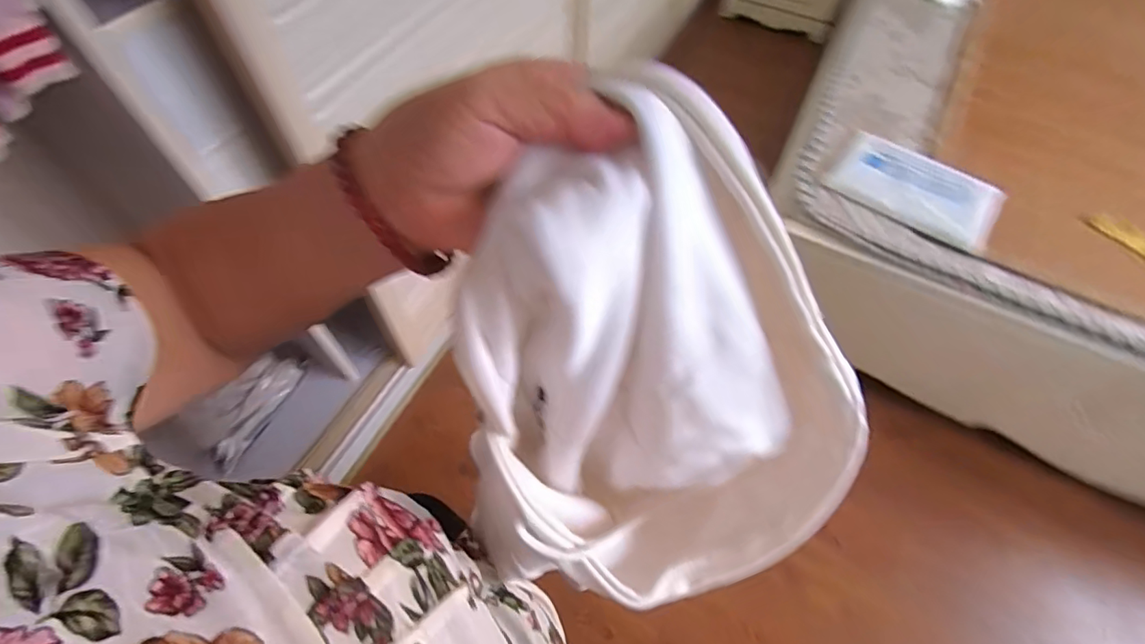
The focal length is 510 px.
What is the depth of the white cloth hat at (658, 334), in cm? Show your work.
Opposite edges: (658, 62), (658, 607)
Actual span ≈ 28.9 cm
Span in pixels = 607 - 62 = 545 px
Distance = focal length · actual span / span in pixels = 510 · 28.9 / 545 = 27.0 cm
